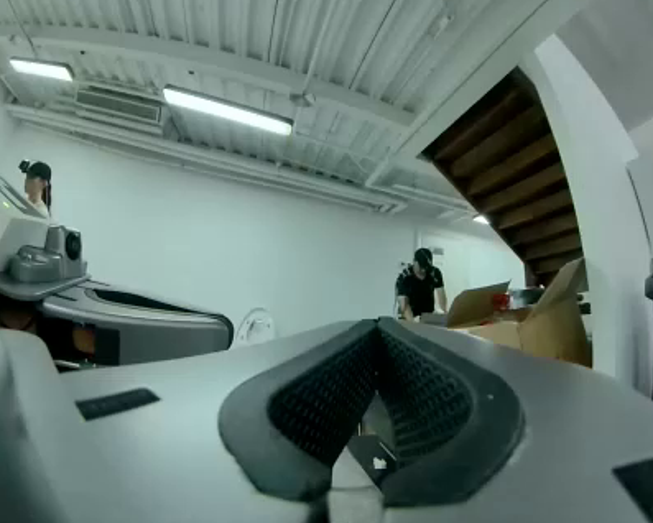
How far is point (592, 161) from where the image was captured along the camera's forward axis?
2.415ft

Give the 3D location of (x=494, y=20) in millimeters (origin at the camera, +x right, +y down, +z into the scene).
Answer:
(1047, -1520, 877)

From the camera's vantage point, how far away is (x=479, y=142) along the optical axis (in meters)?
1.860

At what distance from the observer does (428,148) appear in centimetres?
227.3

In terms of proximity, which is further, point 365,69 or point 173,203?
point 173,203

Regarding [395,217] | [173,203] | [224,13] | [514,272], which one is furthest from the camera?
[514,272]

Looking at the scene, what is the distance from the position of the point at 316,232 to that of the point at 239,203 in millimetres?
1063

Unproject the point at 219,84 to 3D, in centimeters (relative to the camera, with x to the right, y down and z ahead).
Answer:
(-110.6, -159.9, 196.0)

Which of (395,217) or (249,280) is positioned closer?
(249,280)

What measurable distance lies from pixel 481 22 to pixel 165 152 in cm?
341.4

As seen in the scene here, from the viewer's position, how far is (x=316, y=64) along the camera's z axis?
1.610m

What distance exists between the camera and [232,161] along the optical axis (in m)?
2.705

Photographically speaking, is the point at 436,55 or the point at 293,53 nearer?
the point at 436,55

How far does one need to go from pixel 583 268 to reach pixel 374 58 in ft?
6.362

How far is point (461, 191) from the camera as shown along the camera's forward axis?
2.324 metres

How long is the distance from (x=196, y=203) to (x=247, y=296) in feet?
4.265

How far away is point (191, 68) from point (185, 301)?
2.365 metres

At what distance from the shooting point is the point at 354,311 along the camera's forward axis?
3.288 meters

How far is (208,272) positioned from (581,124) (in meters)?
3.601

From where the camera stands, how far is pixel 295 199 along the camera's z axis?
330.9cm

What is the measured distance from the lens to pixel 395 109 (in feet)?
6.181

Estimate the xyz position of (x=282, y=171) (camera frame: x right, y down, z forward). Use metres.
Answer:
(-0.546, -1.024, 2.810)

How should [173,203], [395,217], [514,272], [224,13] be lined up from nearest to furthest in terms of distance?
1. [224,13]
2. [173,203]
3. [395,217]
4. [514,272]
